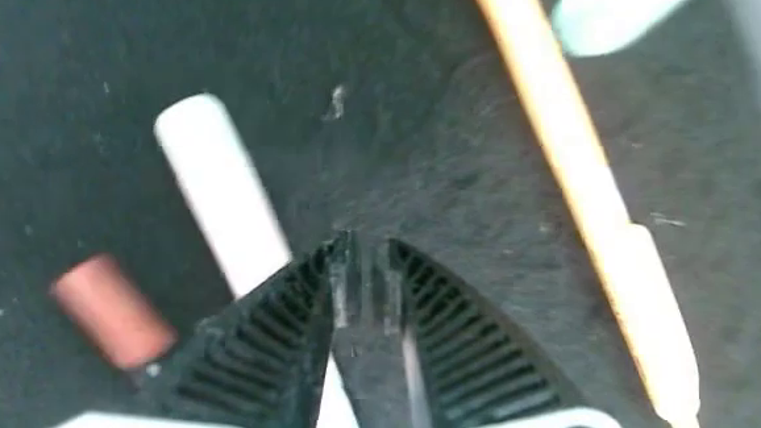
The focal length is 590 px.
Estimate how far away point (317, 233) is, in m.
0.16
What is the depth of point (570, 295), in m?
0.17
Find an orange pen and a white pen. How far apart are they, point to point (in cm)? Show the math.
Orange pen: pixel (579, 154), depth ~ 15.8 cm
White pen: pixel (223, 195), depth ~ 15.2 cm
Difference in the image plane ~ 9.4 cm
Depth difference = 15.8 - 15.2 = 0.6 cm
Distance = sqrt(difference in the image plane**2 + depth difference**2) = sqrt(9.4**2 + 0.6**2) = 9.4 cm
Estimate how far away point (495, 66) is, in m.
0.16
